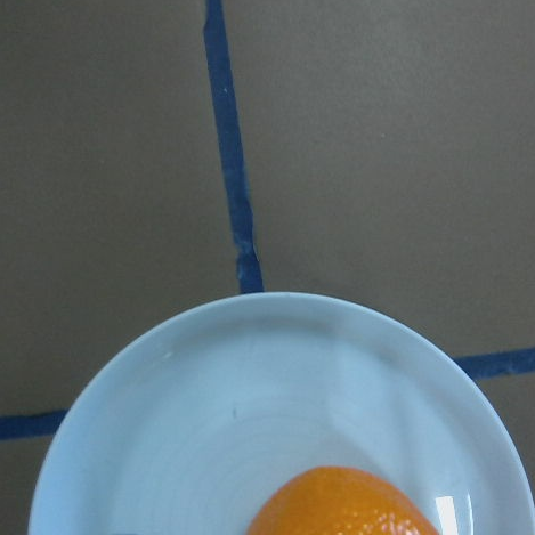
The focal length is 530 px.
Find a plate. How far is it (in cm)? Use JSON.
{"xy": [254, 389], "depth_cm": 21.6}
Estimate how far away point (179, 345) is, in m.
0.21
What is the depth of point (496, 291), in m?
0.22
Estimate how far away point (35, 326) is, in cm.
22.6
